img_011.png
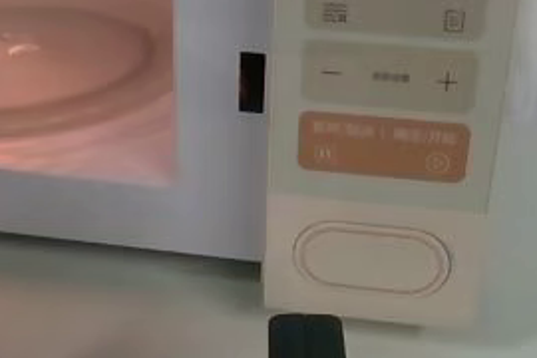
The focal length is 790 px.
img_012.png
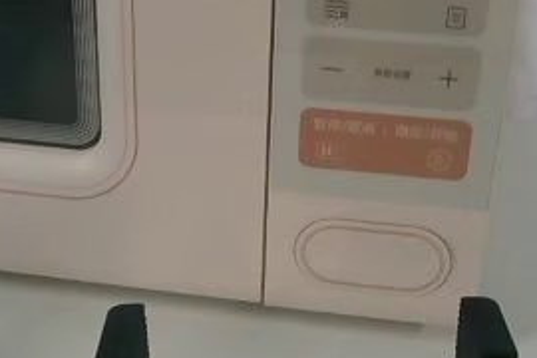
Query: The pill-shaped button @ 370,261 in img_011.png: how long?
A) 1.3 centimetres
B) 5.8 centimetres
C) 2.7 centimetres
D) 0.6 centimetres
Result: B
